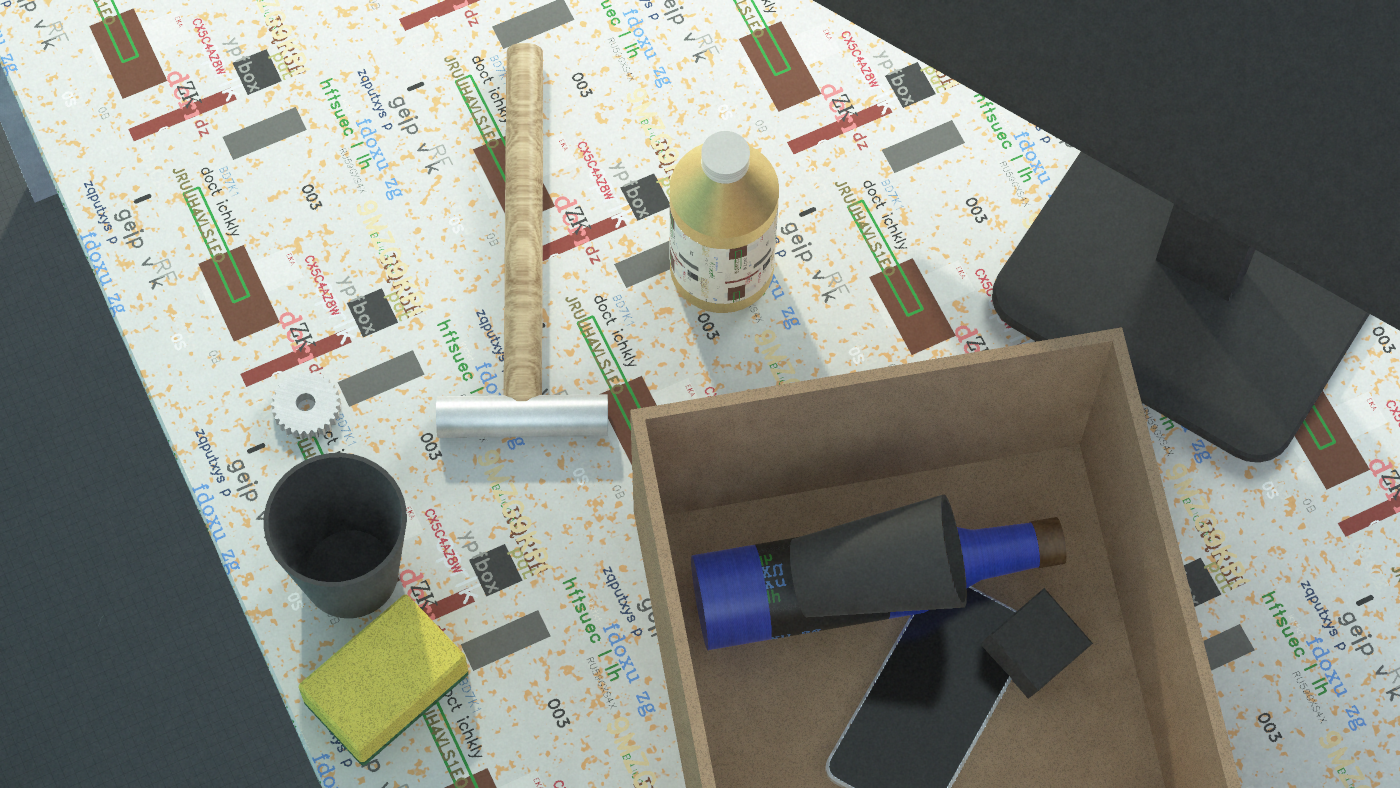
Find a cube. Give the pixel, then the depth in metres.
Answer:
[1036, 643], 1.939 metres

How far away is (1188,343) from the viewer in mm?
2066

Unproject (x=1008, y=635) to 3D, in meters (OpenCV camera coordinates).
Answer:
(0.190, 0.148, 1.939)

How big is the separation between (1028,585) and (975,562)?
0.061 meters

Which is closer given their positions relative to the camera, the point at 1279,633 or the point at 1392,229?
the point at 1392,229

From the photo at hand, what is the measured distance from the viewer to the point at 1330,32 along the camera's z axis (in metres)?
1.729

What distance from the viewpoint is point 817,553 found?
1893mm

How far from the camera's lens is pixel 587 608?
2002mm

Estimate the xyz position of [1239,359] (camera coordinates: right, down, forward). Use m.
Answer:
(0.353, -0.023, 2.062)

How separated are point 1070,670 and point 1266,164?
344 millimetres

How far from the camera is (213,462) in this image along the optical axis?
2.039m

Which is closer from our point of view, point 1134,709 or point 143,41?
point 1134,709

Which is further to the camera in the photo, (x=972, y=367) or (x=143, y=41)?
(x=143, y=41)

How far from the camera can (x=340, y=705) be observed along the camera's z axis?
6.363 ft

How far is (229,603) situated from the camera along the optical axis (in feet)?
9.659

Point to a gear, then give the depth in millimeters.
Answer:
(312, 417), 2040 millimeters

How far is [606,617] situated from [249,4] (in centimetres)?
51.0

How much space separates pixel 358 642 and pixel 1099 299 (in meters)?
0.536

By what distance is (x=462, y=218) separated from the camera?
6.916 ft
